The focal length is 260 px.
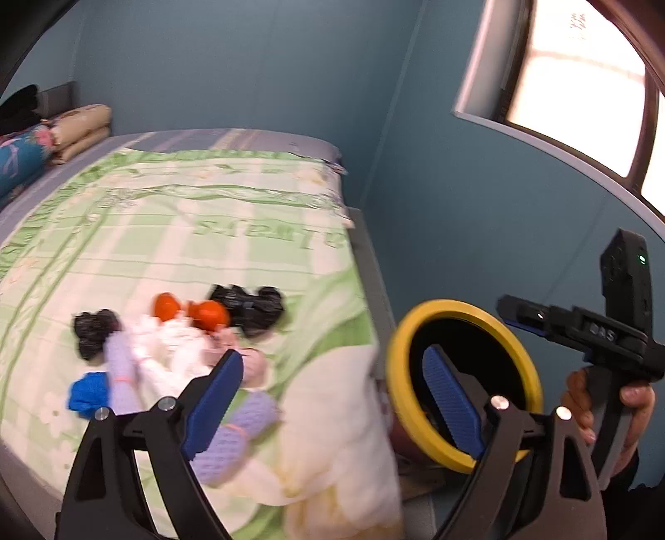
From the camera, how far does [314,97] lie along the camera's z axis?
1.309 metres

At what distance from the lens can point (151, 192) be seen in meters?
0.571

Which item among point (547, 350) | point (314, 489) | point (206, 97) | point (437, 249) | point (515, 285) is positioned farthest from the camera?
point (206, 97)

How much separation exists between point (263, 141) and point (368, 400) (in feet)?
4.342

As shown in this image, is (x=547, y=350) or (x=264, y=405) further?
(x=547, y=350)

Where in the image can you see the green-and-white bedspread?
(207,232)

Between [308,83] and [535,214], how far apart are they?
1491 mm

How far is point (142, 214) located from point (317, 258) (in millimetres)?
464

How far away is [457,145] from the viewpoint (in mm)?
716

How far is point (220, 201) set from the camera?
1.925 ft

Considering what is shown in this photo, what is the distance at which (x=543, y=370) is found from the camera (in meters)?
0.356

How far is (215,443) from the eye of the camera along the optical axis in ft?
0.640

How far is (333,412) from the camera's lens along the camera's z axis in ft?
0.934

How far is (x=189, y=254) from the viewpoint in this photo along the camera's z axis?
43.9 cm

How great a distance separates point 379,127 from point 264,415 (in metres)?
1.739

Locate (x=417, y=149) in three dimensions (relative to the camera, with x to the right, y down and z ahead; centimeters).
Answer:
(39.5, -61.9, 103.0)

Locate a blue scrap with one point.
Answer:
(89,393)

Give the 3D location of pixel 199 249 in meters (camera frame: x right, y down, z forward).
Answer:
(-0.261, -0.064, 0.453)

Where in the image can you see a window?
[582,83]

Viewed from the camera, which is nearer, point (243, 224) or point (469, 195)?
point (243, 224)
